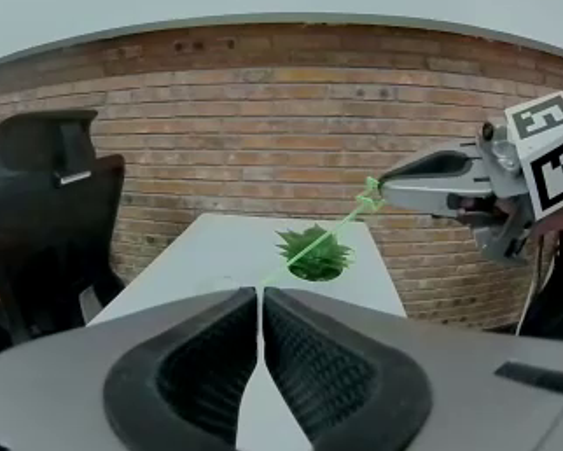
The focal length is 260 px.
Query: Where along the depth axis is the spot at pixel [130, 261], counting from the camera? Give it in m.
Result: Approximately 1.13 metres.
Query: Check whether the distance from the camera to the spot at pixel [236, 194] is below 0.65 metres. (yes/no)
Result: no
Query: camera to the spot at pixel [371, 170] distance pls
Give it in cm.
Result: 93 centimetres or so.
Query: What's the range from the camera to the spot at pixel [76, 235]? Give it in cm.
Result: Close to 66 centimetres.
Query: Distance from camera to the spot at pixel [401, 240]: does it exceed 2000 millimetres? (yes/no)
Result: no
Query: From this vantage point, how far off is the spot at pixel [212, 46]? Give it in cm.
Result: Maybe 75 centimetres.
